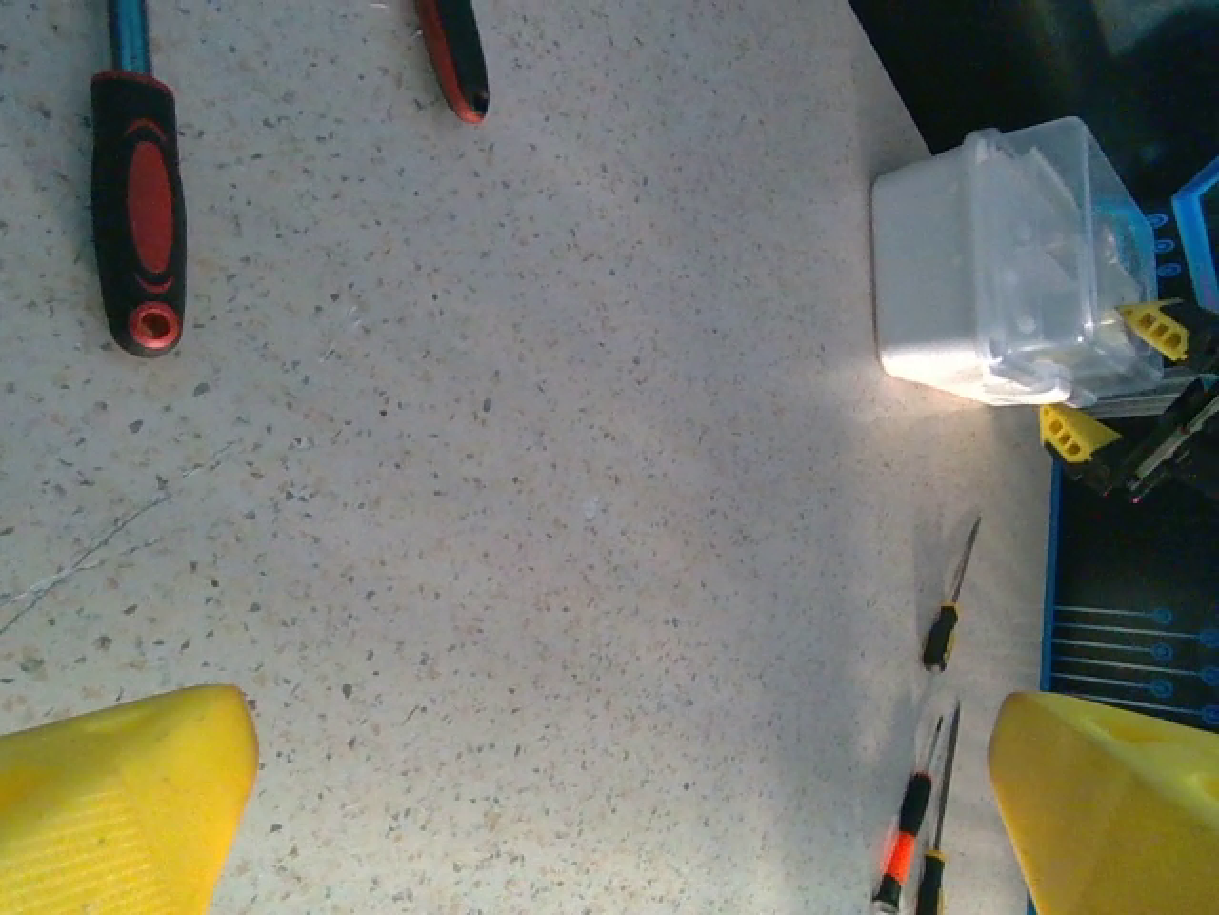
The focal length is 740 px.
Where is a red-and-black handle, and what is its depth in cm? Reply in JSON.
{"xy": [138, 182], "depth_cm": 17.5}
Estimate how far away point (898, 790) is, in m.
0.487
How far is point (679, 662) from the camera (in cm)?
33.3
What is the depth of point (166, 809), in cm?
7.8
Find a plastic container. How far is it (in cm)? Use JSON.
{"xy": [1014, 243], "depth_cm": 47.0}
